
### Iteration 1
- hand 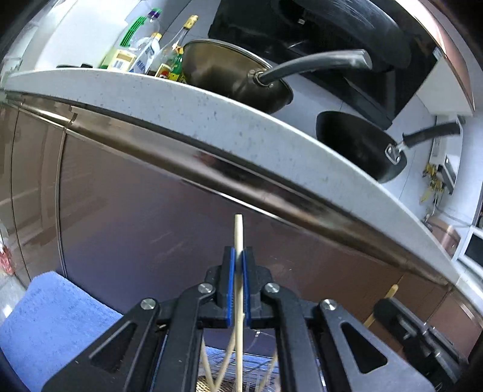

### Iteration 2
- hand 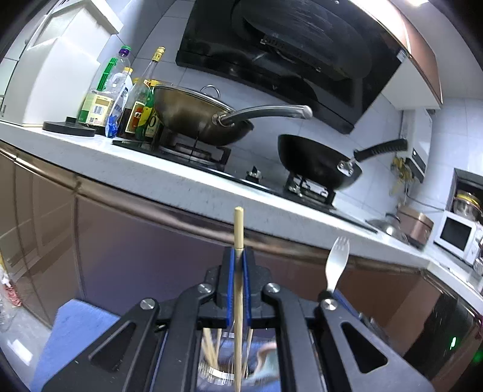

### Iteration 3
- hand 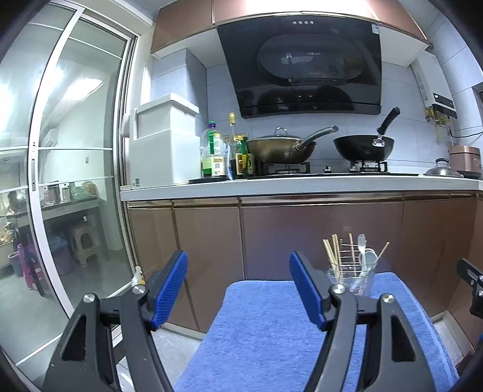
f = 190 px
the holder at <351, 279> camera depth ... 0.38 m
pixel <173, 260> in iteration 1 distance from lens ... 0.19 m
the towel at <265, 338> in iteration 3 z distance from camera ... 0.34 m
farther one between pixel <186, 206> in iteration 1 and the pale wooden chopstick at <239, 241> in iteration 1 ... Pixel <186, 206> in iteration 1
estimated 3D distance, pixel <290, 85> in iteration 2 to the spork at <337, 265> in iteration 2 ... 0.75 m
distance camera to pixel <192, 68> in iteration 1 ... 0.34 m
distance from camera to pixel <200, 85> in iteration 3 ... 1.01 m
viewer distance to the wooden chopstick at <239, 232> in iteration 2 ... 0.13 m
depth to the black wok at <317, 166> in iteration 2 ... 0.49 m
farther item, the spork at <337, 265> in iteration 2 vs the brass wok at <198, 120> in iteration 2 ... The brass wok
